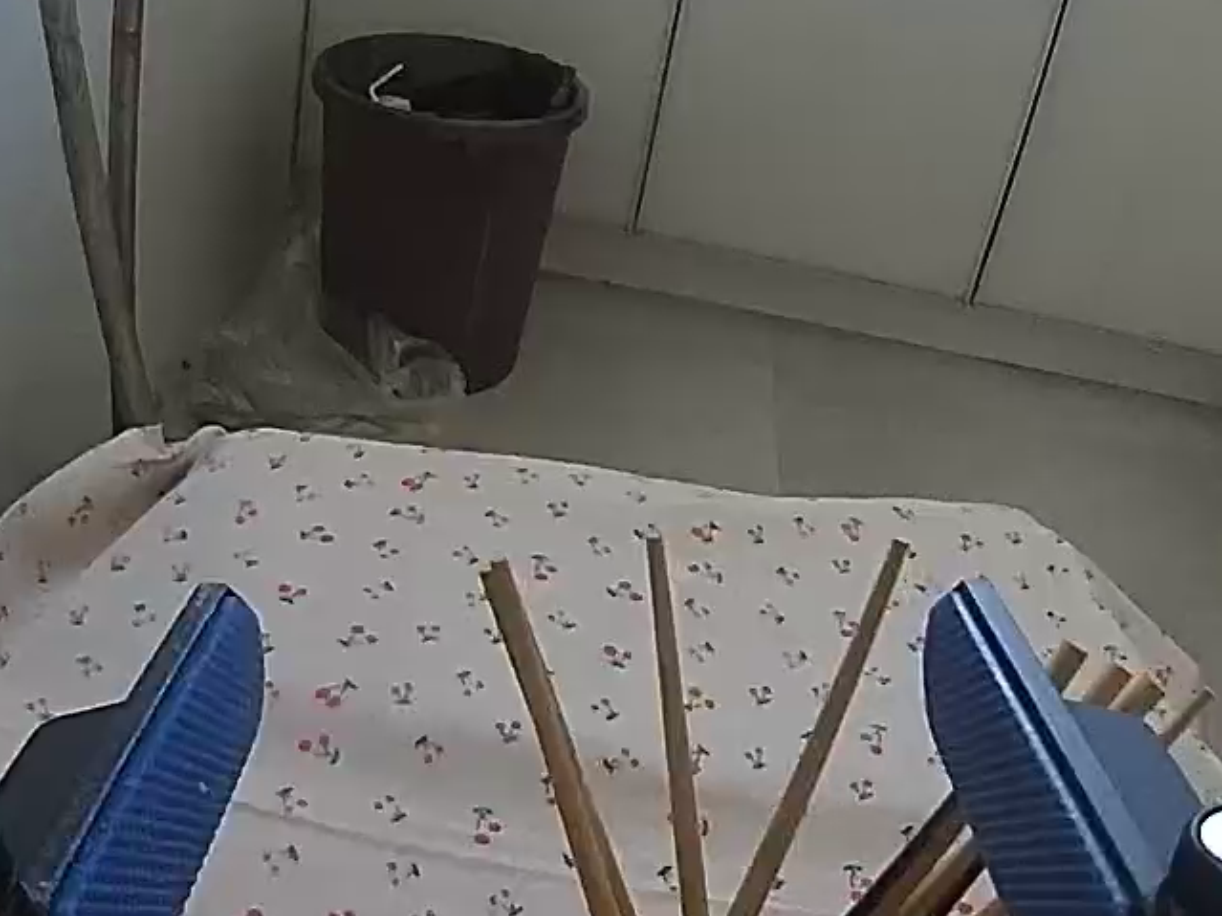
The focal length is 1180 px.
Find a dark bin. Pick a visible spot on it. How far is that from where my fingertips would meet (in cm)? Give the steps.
Where the fingertips would meet: at (598, 617), depth ~ 13.1 cm
Dark bin: at (446, 134), depth ~ 98.0 cm
Forward = object depth - fingertip depth = 98.0 - 13.1 = 84.9 cm
Right of the fingertips ~ -13.0 cm
Down from the fingertips ~ -18.2 cm
Distance = sqrt(forward**2 + right**2 + down**2) = sqrt(84.9**2 + (-13.0)**2 + (-18.2)**2) = 87.8 cm
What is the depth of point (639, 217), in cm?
132.2
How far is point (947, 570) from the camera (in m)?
0.60
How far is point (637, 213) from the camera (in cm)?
131.9
